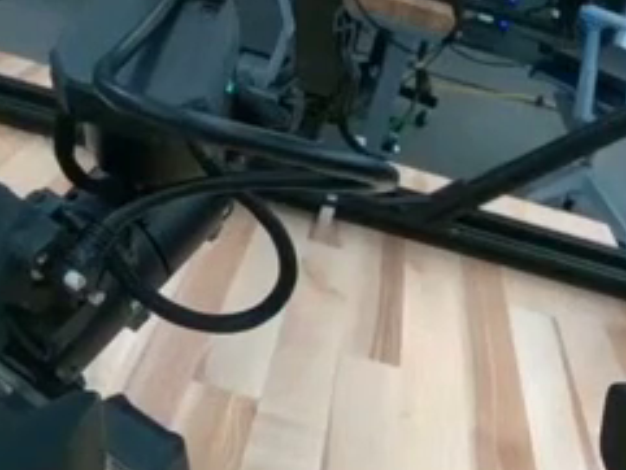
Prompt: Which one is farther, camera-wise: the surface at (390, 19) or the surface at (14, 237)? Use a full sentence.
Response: Of the surface at (390, 19) and the surface at (14, 237), the more distant from the viewpoint is the surface at (390, 19).

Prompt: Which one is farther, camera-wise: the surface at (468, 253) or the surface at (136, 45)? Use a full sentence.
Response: Of the surface at (468, 253) and the surface at (136, 45), the more distant from the viewpoint is the surface at (468, 253).

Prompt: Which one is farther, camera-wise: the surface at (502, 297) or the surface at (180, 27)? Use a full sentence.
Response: Of the surface at (502, 297) and the surface at (180, 27), the more distant from the viewpoint is the surface at (502, 297).

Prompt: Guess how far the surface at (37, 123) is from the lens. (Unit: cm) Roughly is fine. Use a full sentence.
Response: Looking through the camera, the surface at (37, 123) is about 79 centimeters away.

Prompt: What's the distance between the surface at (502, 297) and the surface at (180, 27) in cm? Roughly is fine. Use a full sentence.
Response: The real-world distance between the surface at (502, 297) and the surface at (180, 27) is approximately 50 centimeters.

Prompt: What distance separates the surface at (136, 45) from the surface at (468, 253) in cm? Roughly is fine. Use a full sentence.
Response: The 3D distance between the surface at (136, 45) and the surface at (468, 253) comes to 55 centimeters.

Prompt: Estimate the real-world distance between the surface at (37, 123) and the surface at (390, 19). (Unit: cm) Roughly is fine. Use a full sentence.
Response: The distance separating the surface at (37, 123) and the surface at (390, 19) is roughly 136 centimeters.

